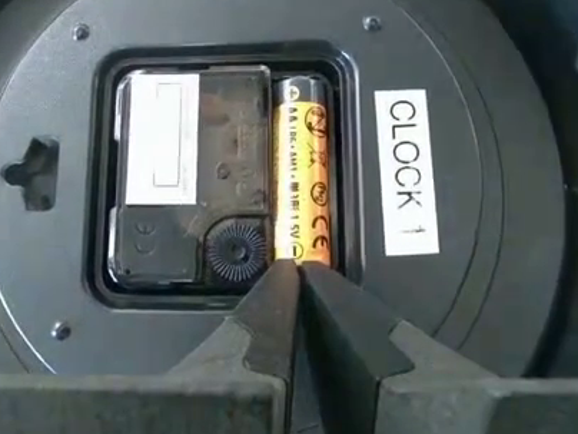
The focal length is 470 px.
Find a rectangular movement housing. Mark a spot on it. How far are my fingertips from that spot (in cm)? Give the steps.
Where the fingertips would meet: at (297, 281), depth ≈ 11.0 cm
Rectangular movement housing: at (186, 175), depth ≈ 10.8 cm
Ahead = object depth − fingertip depth = 10.8 − 11.0 = -0.2 cm
Right of the fingertips ≈ -2.6 cm
Down from the fingertips ≈ -2.5 cm
Total distance = √(ahead² + right² + down²) = √((-0.2)² + (-2.6)² + (-2.5)²) = 3.6 cm
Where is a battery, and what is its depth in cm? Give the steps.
Position in the image: (306, 204)
Edge pixels: (300, 76), (303, 261)
Apparent span = √((303 − 300)² + (261 − 76)²) = 185 px
Actual span ≈ 4.4 cm
Distance from the camera = focal length × actual span / apparent span = 470 × 4.4 / 185 = 11.2 cm
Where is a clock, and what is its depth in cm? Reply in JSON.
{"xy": [223, 196], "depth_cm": 10.6}
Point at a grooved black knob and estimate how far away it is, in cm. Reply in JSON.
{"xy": [238, 252], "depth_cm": 10.4}
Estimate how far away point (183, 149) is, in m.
0.109
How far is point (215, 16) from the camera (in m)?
0.116
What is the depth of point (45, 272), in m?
0.108
